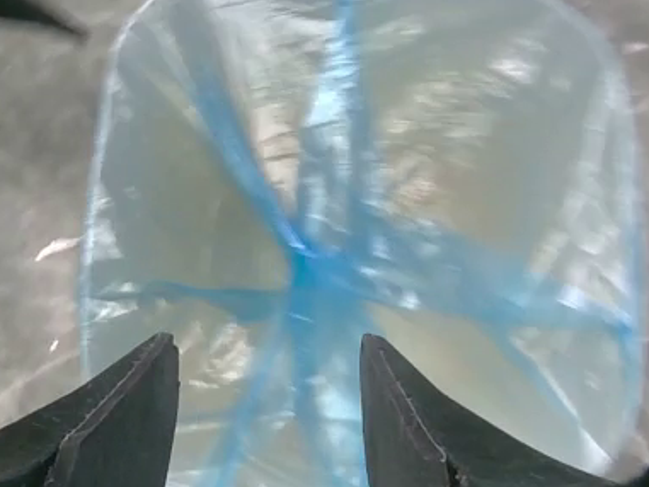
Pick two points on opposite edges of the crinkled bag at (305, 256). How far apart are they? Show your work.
Real size ≈ 20.9 cm
Edge pixels: (84, 256), (641, 256)
Size in pixels = 641 − 84 = 557 px
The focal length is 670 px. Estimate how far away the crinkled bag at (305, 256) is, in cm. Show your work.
Distance from the camera = focal length × real size ÷ size in pixels = 670 × 20.9 ÷ 557 = 25.1 cm
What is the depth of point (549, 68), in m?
0.265
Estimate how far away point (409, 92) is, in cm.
26.7
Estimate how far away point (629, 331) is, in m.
0.248
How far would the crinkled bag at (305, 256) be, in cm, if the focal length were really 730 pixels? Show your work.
Distance from the camera = focal length × real size ÷ size in pixels = 730 × 20.9 ÷ 557 = 27.4 cm
